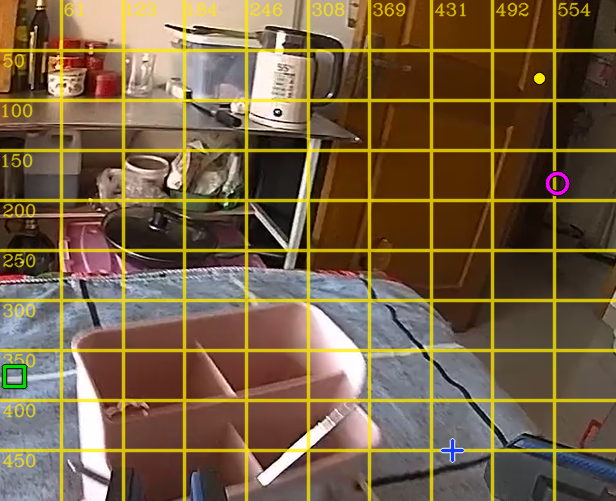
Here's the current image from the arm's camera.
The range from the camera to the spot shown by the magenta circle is 3.32m.
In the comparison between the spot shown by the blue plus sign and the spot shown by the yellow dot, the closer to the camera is the spot shown by the blue plus sign.
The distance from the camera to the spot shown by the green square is 0.40m.
